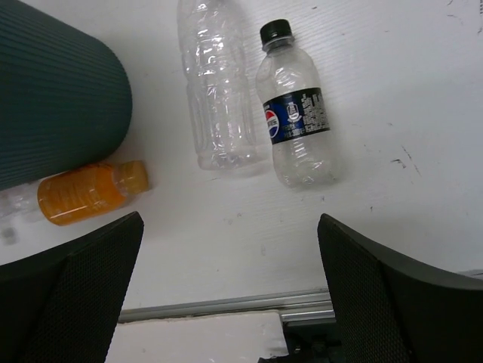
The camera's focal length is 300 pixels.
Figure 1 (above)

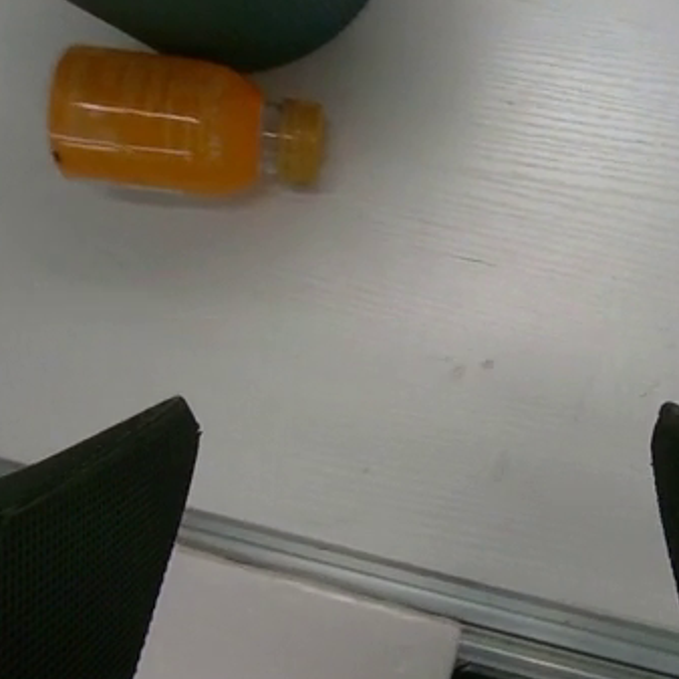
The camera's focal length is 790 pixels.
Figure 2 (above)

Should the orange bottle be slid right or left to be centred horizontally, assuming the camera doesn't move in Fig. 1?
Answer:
Right.
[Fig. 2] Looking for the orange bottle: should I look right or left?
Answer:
Left.
